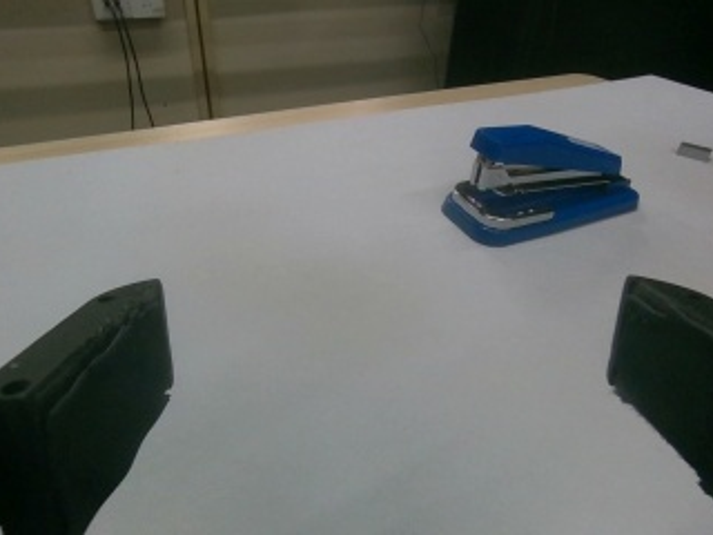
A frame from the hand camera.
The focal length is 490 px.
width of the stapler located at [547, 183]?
Around 0.068 m
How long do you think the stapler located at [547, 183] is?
Around 0.113 m
